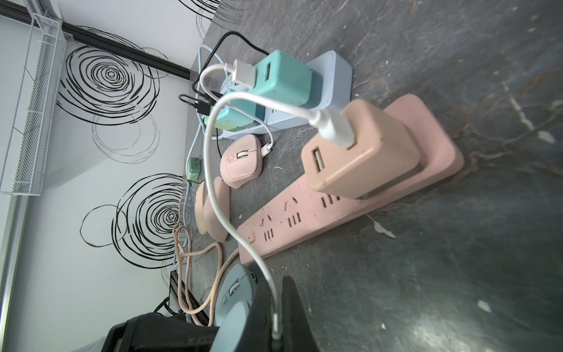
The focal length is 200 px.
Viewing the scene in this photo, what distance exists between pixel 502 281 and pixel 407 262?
0.040 m

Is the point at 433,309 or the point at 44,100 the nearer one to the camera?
the point at 433,309

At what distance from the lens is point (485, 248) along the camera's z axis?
10.1 cm

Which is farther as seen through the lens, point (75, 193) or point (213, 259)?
point (75, 193)

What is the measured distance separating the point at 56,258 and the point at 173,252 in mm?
302

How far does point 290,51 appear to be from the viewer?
24.4 centimetres

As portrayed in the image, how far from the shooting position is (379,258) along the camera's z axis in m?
0.141

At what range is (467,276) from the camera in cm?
10.6

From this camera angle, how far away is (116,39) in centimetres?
65.8

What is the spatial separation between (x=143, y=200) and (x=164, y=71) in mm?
476

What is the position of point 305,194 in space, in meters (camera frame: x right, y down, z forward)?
(0.019, 0.015, 0.163)

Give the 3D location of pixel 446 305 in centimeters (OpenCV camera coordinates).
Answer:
(9.0, 6.6, 11.1)

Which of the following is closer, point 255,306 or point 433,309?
point 255,306

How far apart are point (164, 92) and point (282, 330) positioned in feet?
2.960

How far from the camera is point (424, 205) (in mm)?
123

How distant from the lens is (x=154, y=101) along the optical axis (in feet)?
2.409

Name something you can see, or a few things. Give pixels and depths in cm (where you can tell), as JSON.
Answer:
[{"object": "desk", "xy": [456, 274], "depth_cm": 10.9}, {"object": "white cable", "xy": [275, 323]}, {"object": "pink charger", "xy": [359, 149], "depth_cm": 7.9}]

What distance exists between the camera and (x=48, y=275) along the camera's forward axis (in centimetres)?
52.6
